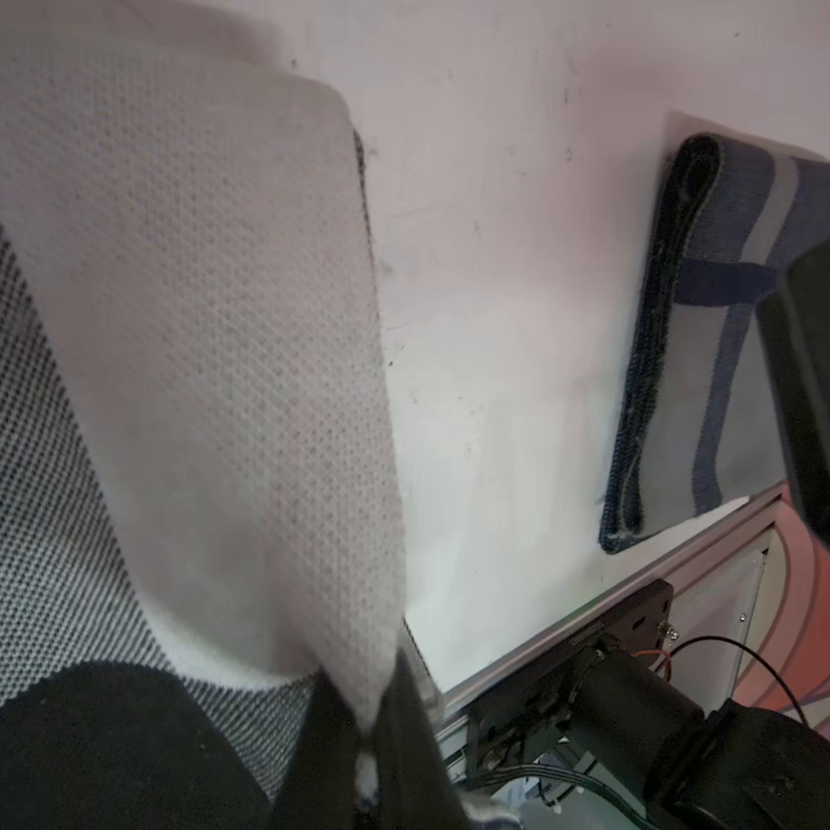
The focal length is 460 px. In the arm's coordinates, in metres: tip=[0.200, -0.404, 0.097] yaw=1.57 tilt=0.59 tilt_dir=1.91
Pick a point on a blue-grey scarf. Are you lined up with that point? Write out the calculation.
Blue-grey scarf: pixel (733, 346)
Spot straight below the gripper: (239, 505)
Error right in the picture ≈ 0.292 m
Error up in the picture ≈ 0.029 m
Picture right, in the arm's axes = (cos(yaw), sin(yaw)) = (cos(1.57), sin(1.57)) = (0.001, 1.000)
Picture up, in the arm's axes = (-sin(yaw), cos(yaw)) = (-1.000, 0.001)
Move = error right * picture right + error up * picture up = 0.292 * (0.001, 1.000) + 0.029 * (-1.000, 0.001) = (-0.029, 0.292) m
Goal = tip + move = (0.200, -0.404) + (-0.029, 0.292) = (0.171, -0.112) m
Length of the move = sqrt((-0.029)^2 + 0.292^2) = 0.293 m
Lined up (within 0.02 m)? 0.293 >= 0.02, so no
